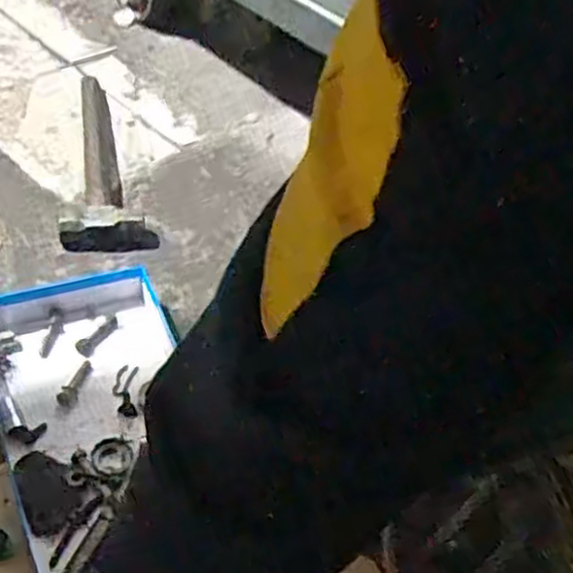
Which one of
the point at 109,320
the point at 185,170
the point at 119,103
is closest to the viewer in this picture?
the point at 109,320

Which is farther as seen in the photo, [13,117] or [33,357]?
[13,117]

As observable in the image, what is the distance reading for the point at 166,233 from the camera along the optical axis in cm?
101.4

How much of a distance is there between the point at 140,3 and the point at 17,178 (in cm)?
55.0

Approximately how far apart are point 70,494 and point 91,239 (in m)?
0.382

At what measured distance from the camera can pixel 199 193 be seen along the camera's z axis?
1.097m

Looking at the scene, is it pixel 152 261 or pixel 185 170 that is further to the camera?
pixel 185 170

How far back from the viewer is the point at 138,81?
1337 millimetres

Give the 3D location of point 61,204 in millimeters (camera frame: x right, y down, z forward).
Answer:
(-325, -118, 1061)

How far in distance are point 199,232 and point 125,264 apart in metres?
0.122

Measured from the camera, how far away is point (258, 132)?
4.112 ft

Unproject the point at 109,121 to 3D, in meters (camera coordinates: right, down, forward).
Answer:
(-0.291, -0.267, 1.218)

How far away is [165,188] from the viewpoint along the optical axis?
109.6cm

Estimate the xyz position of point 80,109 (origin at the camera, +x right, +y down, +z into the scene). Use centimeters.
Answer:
(-34.0, -28.9, 122.1)

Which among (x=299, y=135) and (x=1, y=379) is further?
(x=299, y=135)

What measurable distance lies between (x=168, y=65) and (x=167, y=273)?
1.933ft

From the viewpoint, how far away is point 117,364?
0.846 meters

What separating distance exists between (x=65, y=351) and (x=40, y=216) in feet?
0.892

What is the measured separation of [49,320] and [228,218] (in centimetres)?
31.0

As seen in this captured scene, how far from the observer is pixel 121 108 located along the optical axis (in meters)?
1.256

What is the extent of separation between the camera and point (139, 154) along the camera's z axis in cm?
117.2

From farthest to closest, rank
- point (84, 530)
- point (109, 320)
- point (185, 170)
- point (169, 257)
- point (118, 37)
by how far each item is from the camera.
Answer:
point (118, 37)
point (185, 170)
point (169, 257)
point (109, 320)
point (84, 530)

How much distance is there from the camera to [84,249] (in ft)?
3.206
